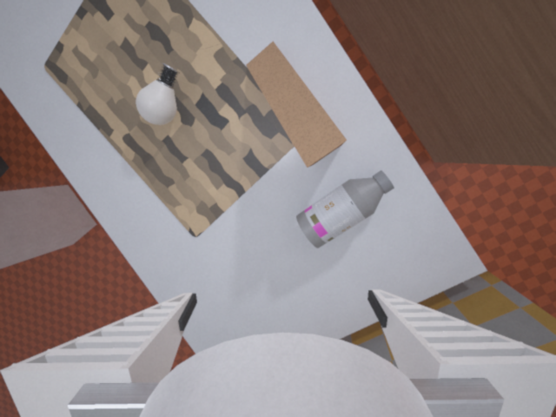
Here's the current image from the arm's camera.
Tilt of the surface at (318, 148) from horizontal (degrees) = 31°
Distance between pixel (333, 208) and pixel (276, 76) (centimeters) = 19.1 cm
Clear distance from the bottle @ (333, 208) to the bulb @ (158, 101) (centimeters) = 24.0 cm
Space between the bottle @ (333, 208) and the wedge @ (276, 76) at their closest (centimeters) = 4.5 cm
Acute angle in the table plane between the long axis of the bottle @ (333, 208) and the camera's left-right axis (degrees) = 37°
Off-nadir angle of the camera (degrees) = 16°
